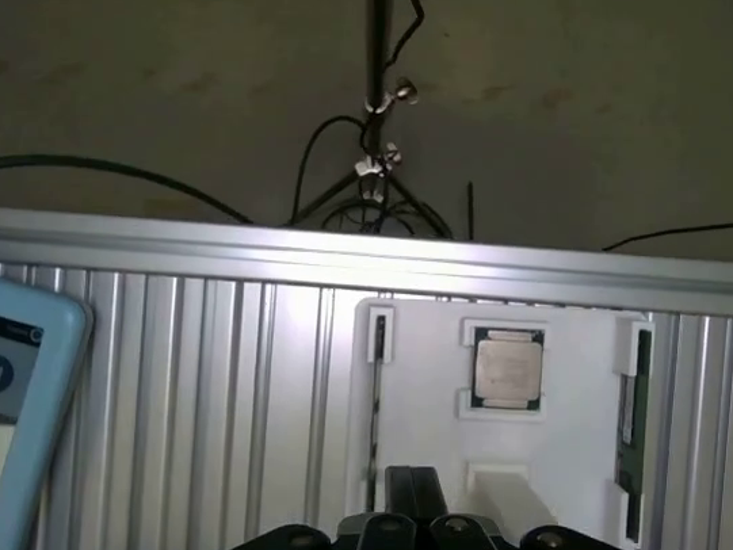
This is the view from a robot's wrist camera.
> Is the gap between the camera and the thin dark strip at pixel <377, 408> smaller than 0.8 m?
yes
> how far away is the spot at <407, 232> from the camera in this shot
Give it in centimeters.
113.4
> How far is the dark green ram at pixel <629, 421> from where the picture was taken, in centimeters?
34.0
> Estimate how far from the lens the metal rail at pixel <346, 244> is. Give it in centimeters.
36.4
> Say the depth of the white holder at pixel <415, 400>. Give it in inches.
13.9
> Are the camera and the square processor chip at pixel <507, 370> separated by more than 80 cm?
no
